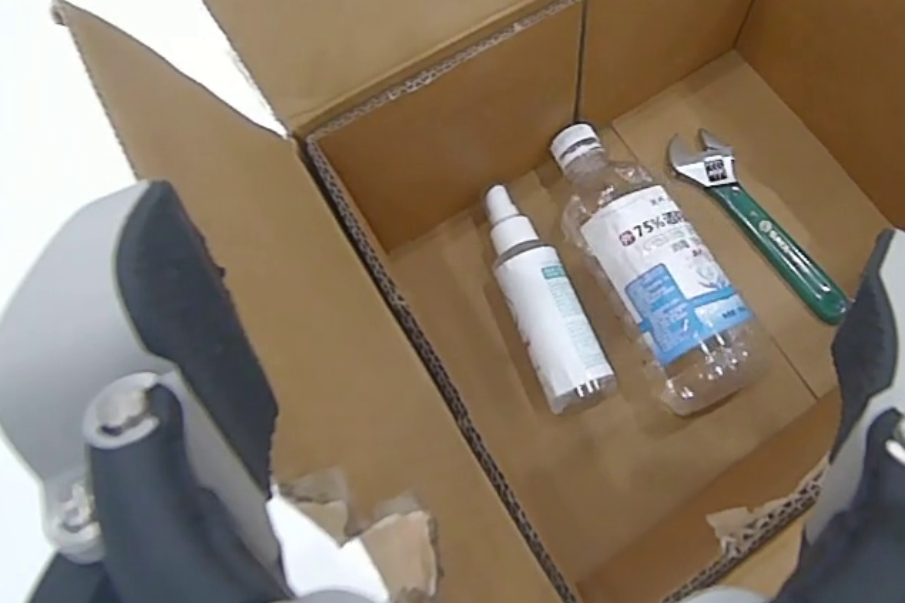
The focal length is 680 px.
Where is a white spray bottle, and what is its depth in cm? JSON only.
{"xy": [545, 312], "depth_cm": 34.9}
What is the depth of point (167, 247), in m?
0.097
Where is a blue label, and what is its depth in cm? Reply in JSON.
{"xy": [664, 282], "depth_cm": 34.3}
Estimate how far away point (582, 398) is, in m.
0.349
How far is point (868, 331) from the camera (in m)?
0.106
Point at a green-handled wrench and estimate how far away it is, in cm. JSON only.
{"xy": [780, 245], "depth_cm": 38.5}
